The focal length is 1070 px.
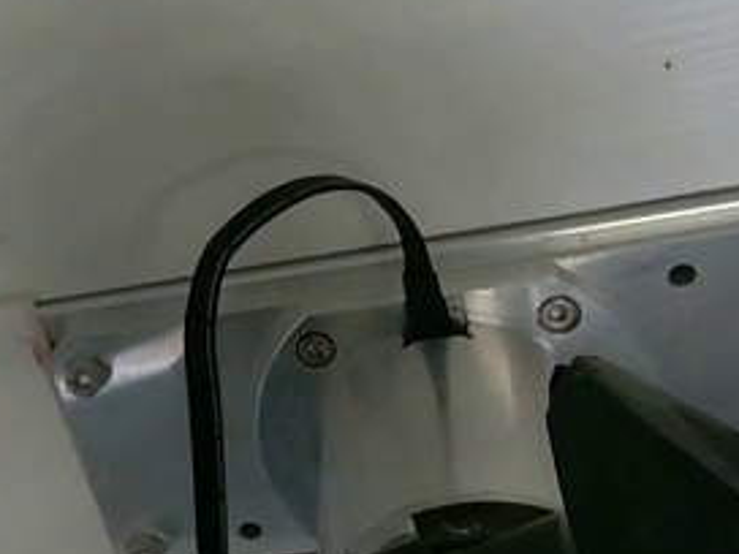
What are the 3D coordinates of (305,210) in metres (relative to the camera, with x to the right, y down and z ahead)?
(-0.016, -0.017, 0.263)

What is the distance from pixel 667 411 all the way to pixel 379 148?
0.146 meters

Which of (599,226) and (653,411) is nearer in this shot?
(653,411)

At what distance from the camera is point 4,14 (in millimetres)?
238

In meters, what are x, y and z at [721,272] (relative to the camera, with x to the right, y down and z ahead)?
(0.082, -0.001, 0.262)

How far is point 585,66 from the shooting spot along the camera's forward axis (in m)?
0.248

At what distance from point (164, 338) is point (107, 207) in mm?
36

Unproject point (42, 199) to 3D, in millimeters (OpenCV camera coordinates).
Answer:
(-82, -19, 260)

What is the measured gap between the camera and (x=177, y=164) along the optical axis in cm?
25.7

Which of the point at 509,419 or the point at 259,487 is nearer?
the point at 509,419

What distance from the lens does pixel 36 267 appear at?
0.269 m

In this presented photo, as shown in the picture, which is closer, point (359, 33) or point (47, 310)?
point (359, 33)

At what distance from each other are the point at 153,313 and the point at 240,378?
0.032m

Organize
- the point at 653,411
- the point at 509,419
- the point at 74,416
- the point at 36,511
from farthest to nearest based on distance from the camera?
the point at 36,511 > the point at 74,416 > the point at 509,419 > the point at 653,411

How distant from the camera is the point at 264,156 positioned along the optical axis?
0.256m

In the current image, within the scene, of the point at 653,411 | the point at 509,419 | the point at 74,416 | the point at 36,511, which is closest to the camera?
the point at 653,411

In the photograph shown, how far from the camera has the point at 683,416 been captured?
119mm

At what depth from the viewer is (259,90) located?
24.8 cm

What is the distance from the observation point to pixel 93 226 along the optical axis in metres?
0.264

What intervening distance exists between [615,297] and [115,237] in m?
0.122

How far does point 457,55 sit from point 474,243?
0.155 feet

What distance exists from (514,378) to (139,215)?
9.9 centimetres

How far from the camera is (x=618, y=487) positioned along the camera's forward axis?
124 mm
